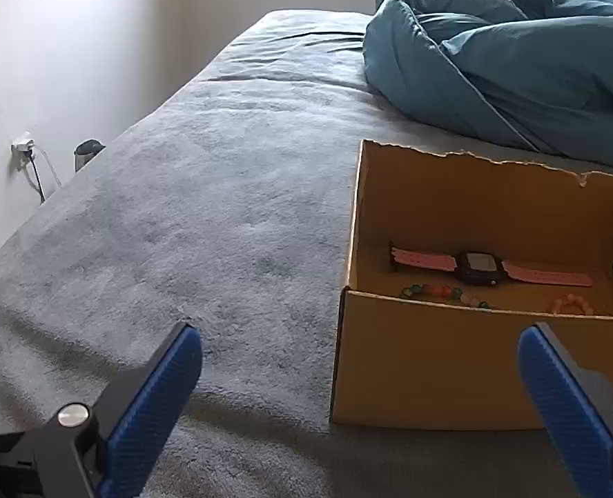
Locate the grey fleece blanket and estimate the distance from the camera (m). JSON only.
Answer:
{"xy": [190, 249], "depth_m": 0.397}

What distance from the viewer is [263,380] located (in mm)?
282

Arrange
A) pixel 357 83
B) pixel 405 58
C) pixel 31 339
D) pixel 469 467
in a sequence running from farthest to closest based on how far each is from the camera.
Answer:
pixel 357 83
pixel 405 58
pixel 31 339
pixel 469 467

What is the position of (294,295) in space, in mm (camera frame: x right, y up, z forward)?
(-10, -39, 354)

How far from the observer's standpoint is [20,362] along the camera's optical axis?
284mm

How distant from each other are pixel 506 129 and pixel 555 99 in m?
0.103

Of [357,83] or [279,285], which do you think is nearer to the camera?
[279,285]

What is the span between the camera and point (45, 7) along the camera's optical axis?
41.06 inches

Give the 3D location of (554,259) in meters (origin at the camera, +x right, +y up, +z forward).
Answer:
(0.260, -0.015, 0.394)

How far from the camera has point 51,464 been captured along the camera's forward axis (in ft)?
0.202

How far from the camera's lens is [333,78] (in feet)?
2.728

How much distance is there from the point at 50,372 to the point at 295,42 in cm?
96.7

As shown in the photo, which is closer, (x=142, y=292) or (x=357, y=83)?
(x=142, y=292)

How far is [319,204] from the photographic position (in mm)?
468

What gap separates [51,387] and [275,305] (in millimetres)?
196

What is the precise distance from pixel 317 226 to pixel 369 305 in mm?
246

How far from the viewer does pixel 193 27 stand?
1.962 m

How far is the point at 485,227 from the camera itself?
0.387 m
